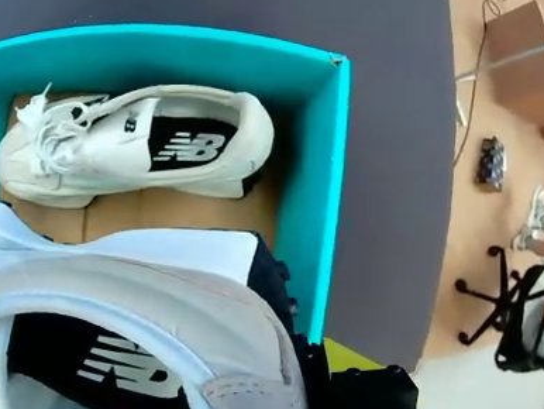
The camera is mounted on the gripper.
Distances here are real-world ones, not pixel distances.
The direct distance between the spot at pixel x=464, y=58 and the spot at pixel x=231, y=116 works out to 1625 mm.
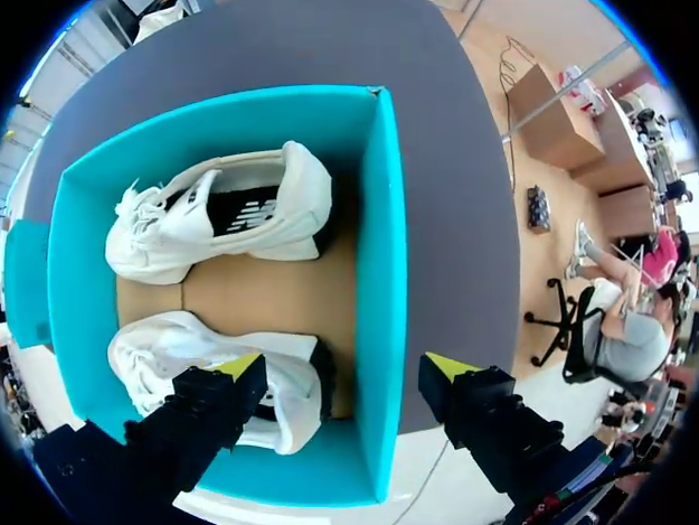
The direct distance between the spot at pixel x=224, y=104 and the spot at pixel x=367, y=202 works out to 136 mm.
